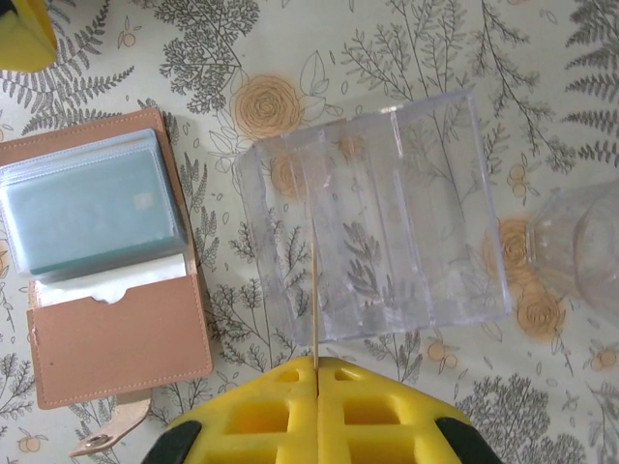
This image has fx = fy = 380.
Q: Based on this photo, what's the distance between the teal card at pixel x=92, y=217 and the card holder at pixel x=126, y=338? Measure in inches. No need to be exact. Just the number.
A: 3
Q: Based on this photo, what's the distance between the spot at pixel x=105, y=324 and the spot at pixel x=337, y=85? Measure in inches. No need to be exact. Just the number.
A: 8
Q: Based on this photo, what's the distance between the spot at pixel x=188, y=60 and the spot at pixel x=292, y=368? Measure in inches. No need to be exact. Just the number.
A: 8
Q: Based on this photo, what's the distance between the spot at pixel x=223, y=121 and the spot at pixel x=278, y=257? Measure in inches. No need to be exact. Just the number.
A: 3
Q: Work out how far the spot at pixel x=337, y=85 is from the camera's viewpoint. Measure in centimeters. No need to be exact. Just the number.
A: 22
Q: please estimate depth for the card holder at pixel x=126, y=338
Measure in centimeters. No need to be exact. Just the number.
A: 22
